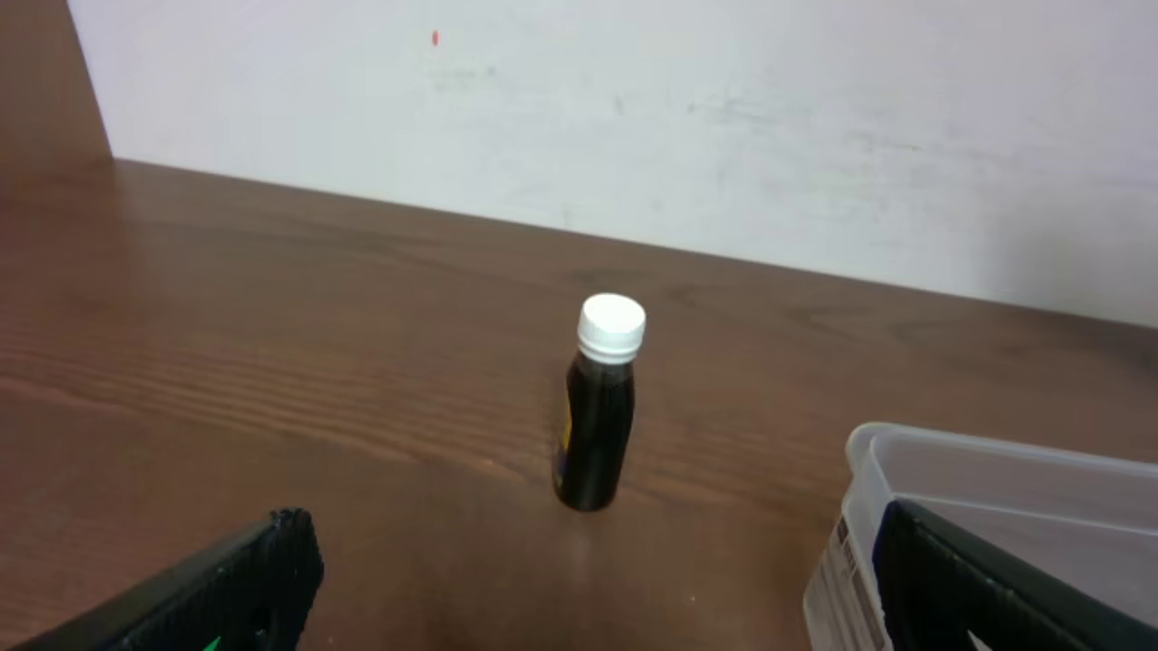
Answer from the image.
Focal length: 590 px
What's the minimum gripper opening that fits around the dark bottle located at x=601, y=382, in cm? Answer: Around 3.1 cm, I'd say.
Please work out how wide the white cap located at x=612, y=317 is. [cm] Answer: Probably around 2.8 cm.
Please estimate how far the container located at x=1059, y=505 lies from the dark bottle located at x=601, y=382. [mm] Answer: ~202 mm
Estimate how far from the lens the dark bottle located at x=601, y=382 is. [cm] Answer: That's 27.0 cm.
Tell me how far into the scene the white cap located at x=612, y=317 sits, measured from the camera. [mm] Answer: The white cap located at x=612, y=317 sits about 263 mm away.
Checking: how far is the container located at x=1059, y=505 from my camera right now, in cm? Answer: I'd estimate 24.7 cm.
